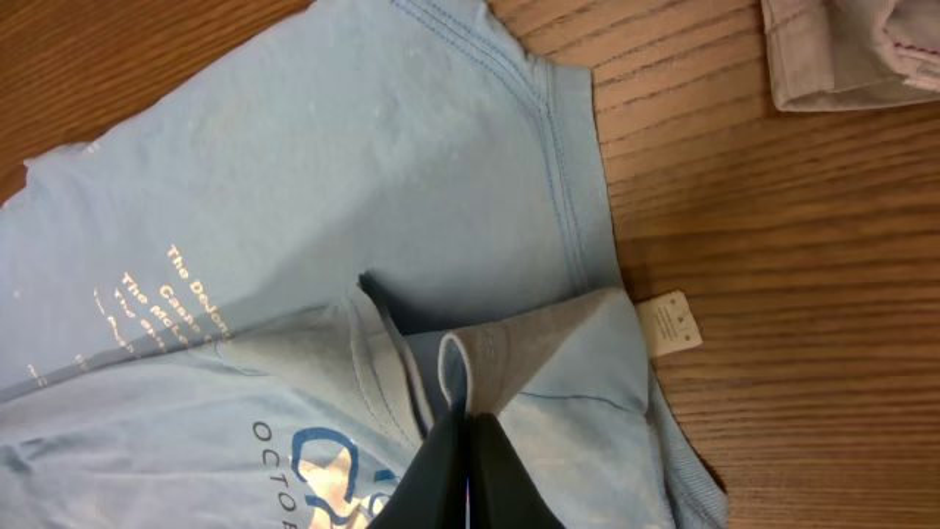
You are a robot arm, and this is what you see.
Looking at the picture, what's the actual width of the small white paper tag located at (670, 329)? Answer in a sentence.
Edge to edge, the small white paper tag located at (670, 329) spans 2.2 centimetres.
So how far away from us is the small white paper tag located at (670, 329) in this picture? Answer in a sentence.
Along the camera's viewing axis, the small white paper tag located at (670, 329) is 21.0 centimetres out.
